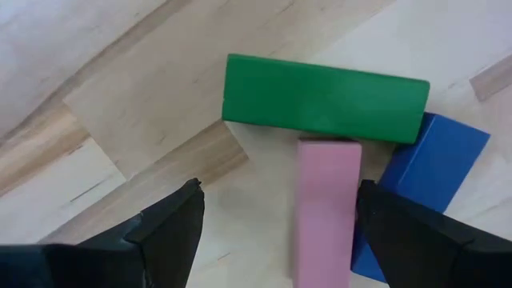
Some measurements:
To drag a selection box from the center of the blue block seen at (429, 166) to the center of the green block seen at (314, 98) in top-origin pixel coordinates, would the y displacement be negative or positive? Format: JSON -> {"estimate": "negative"}
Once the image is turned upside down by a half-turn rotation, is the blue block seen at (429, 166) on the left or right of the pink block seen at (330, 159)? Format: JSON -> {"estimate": "left"}
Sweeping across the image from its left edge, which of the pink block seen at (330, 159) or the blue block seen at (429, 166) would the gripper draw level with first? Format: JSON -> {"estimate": "the pink block"}
